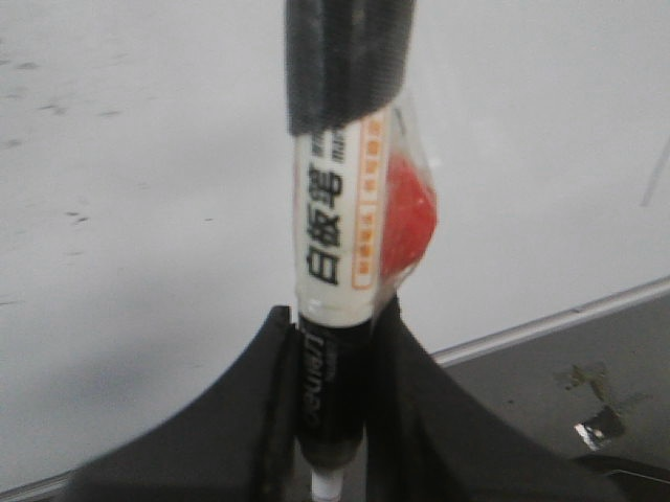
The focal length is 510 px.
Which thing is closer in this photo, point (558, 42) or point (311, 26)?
point (311, 26)

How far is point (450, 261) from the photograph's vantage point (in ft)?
0.915

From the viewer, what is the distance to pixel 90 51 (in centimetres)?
18.8

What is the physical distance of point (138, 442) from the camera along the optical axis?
6.6 cm

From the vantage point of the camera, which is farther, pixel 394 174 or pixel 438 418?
pixel 394 174

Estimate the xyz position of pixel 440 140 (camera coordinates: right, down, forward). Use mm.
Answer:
(48, -40, 238)

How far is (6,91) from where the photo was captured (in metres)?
0.190

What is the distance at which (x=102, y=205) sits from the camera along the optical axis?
0.741ft

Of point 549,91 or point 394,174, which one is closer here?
point 394,174

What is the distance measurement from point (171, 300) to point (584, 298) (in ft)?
0.812

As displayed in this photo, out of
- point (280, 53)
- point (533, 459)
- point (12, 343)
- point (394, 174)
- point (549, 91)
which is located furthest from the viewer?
point (12, 343)

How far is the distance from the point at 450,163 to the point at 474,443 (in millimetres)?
190

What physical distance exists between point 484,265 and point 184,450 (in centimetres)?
24.5

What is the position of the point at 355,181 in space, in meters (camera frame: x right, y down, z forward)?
(0.003, -0.008, 0.084)

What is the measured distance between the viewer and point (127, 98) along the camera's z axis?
7.91 inches

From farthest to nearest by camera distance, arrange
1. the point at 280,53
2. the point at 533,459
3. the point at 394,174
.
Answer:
1. the point at 280,53
2. the point at 394,174
3. the point at 533,459

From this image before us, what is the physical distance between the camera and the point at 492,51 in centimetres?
21.9

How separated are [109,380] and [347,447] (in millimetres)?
215

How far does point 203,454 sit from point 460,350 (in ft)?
0.931

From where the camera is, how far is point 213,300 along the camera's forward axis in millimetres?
268

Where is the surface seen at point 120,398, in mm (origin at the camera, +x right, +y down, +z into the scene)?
(-122, 97, 293)

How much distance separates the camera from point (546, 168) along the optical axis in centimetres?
25.8

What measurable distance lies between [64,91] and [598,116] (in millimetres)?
233
